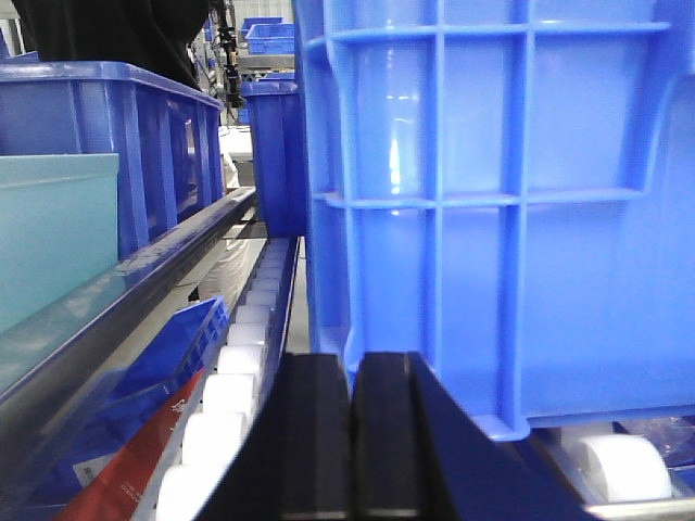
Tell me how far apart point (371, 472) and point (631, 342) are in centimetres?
18.6

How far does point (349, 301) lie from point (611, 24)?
0.136 metres

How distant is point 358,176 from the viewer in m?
0.200

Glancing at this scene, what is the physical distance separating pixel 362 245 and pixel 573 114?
0.091 meters

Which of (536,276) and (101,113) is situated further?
(101,113)

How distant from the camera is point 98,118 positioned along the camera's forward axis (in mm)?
428

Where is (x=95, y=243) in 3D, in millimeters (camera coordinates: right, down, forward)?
(-184, 1, 396)

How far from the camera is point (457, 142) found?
19.5cm

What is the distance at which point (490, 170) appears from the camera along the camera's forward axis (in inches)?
7.81

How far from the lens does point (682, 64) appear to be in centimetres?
18.3

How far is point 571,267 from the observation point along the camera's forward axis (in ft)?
0.692

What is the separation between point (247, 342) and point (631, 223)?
0.777 feet

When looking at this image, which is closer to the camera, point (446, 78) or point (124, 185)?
point (446, 78)

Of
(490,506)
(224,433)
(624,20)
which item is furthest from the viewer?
(224,433)

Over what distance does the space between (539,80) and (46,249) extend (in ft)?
0.969

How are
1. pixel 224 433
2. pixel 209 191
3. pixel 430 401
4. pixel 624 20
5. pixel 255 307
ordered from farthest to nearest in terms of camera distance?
1. pixel 209 191
2. pixel 255 307
3. pixel 224 433
4. pixel 624 20
5. pixel 430 401

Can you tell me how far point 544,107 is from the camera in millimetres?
194

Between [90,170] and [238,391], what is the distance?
0.213 meters

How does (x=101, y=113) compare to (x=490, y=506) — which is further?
(x=101, y=113)

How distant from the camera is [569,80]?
7.61 inches

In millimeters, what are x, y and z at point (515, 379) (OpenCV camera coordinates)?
(67, 55, 217)

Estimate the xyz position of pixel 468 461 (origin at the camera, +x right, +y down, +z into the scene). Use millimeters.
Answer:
(16, 30, 73)

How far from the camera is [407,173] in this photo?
7.81 inches
